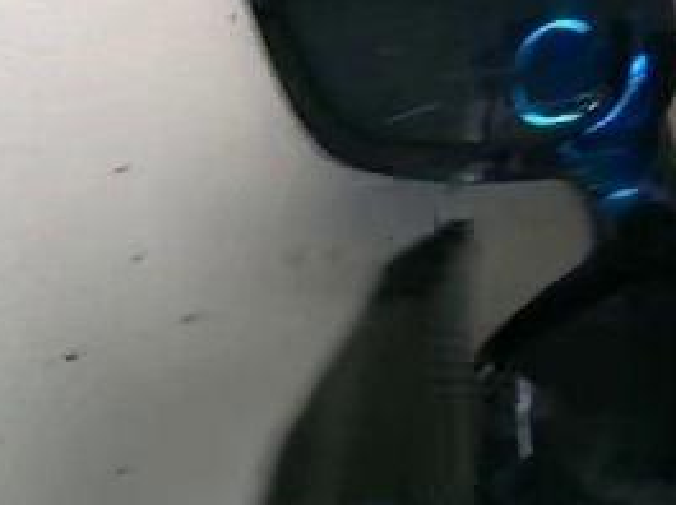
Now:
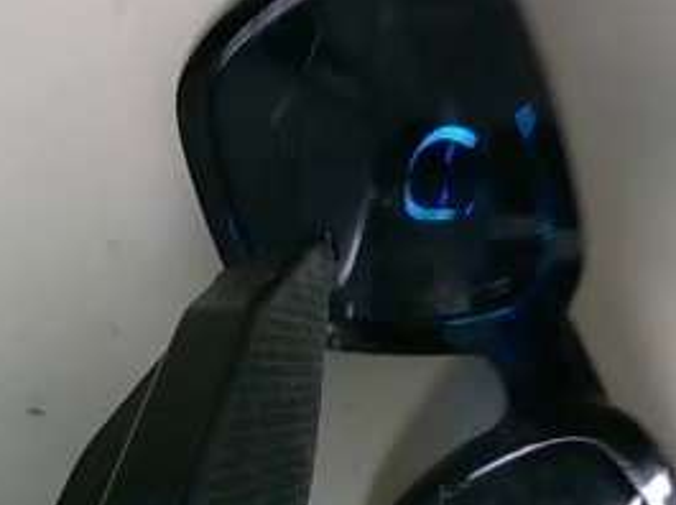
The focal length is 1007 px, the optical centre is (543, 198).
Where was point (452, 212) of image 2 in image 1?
moved
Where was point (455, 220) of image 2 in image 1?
moved
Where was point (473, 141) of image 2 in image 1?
moved
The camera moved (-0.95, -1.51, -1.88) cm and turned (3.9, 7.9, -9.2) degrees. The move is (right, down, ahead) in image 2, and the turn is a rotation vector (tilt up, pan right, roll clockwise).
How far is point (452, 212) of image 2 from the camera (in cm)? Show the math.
In image 1: it moved, so can't triangulate
Depth by eye ≈ 17.0 cm
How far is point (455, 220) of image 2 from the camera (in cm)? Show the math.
In image 1: it moved, so can't triangulate
Depth by eye ≈ 17.0 cm
